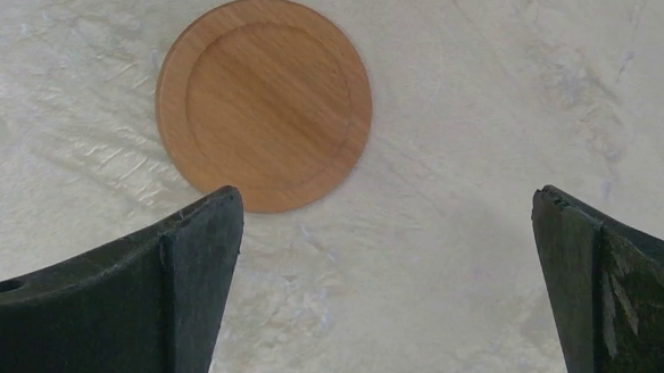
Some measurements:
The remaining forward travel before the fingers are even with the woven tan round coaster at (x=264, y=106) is 60 mm.
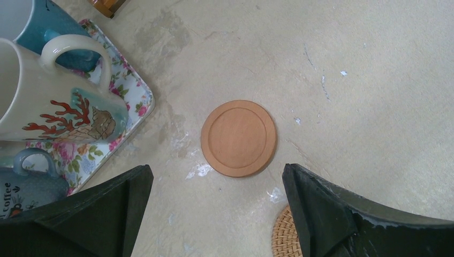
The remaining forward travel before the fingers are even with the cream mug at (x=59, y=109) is 83 mm.
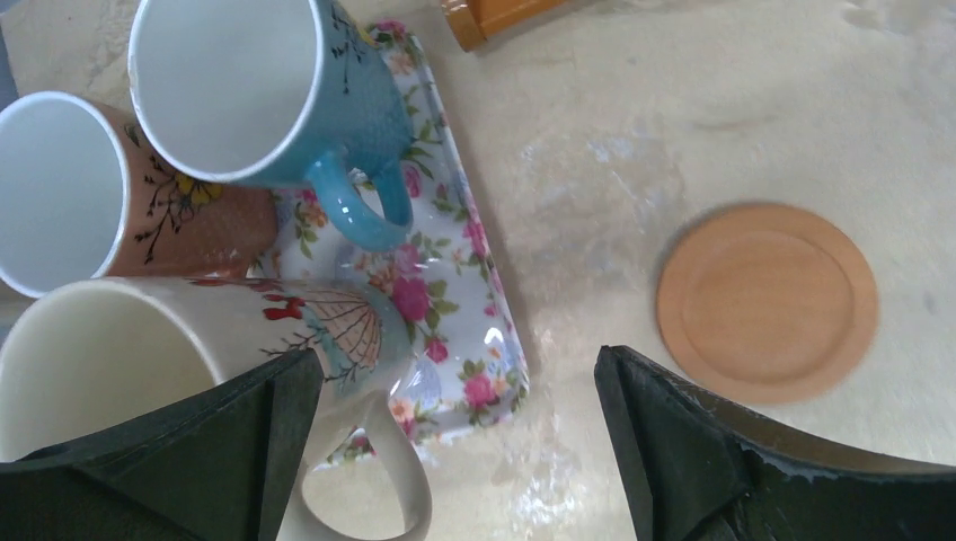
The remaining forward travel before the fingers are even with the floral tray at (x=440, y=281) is 89 mm.
